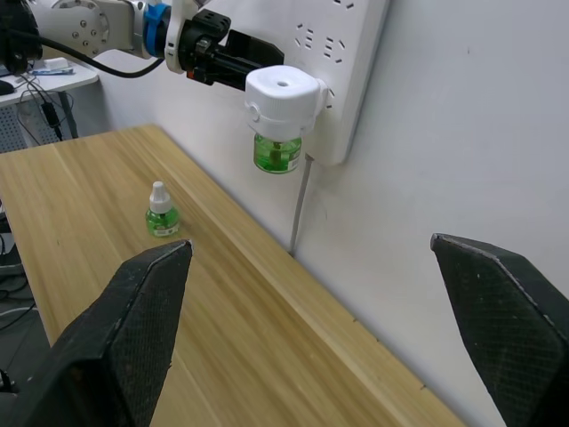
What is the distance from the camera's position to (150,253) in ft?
0.277

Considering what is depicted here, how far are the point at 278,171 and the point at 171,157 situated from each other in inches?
15.69

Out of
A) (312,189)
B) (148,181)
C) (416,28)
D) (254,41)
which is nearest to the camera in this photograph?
(416,28)

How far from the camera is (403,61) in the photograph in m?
0.274

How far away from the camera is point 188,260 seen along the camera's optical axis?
0.329 feet

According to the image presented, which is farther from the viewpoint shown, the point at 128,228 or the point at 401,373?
the point at 128,228

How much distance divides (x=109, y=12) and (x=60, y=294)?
0.314m

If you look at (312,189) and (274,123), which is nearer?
(274,123)

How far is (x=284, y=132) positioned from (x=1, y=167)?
580mm

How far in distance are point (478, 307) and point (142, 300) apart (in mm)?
74

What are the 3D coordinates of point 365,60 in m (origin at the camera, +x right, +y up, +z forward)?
(0.066, 0.122, 0.281)

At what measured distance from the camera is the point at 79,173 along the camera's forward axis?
592mm

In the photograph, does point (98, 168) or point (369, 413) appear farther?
point (98, 168)

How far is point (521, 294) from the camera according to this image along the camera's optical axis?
0.066 m

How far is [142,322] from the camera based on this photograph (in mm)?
68

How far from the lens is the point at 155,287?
7.5cm

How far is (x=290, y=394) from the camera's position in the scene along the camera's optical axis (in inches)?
13.80

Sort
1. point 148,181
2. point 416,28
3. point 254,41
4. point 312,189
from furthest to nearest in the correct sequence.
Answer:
point 148,181
point 312,189
point 254,41
point 416,28

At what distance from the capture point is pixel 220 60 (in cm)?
32.1

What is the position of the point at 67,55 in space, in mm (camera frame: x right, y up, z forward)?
(-205, 146, 323)

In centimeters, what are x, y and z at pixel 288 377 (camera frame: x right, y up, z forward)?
(0.4, -17.5, 36.4)

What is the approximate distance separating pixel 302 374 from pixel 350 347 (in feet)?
0.221

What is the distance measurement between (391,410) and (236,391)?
0.520 ft
